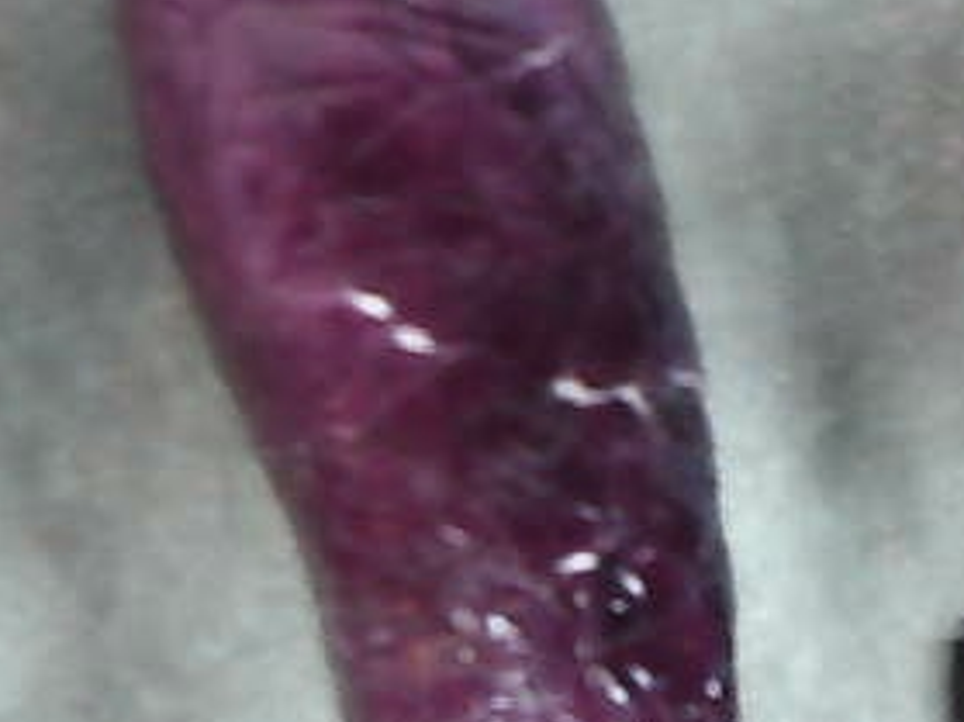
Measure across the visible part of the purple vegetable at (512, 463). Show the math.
Physical span ≈ 3.4 cm
Endpoints: (293, 523), (704, 412)
Span in the image = sqrt((704 - 293)^2 + (523 - 412)^2) = 426 px
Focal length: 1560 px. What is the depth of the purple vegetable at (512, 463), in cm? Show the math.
Distance = focal length * physical span / span in the image = 1560 * 3.4 / 426 = 12.5 cm
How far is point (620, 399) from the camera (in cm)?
12.0
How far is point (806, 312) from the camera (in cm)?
15.7
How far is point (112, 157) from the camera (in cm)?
14.6
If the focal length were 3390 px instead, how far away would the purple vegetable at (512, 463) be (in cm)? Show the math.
Distance = focal length * physical span / span in the image = 3390 * 3.4 / 426 = 27.1 cm
